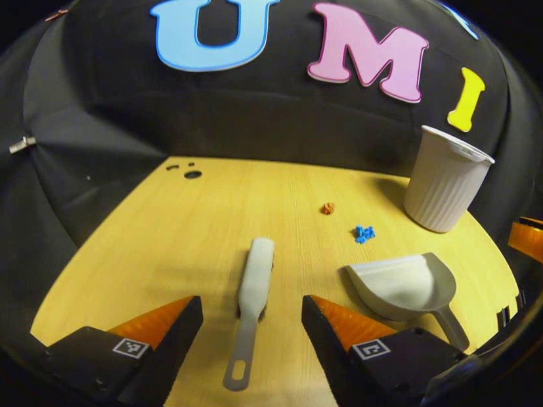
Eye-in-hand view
What's the camera depth reading for the spot at <247, 114> (centimetres)? Round it. Format: JSON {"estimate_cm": 53}
What distance separates the worktop at pixel <171, 240> from the camera (centimetres)? Round it. Format: JSON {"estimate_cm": 34}
Tell me how far into the scene the spot at <255, 235> sits, measured from the camera. (in centimetres) Round it. Format: JSON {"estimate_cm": 38}
What distance separates the broom at pixel <256, 273> from the worktop at pixel <171, 240> (centimetres)? Round it. Format: JSON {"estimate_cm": 19}
Tell me how far into the scene the broom at pixel <256, 273> sits, measured from the camera. (in centimetres) Round it. Format: JSON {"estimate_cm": 25}
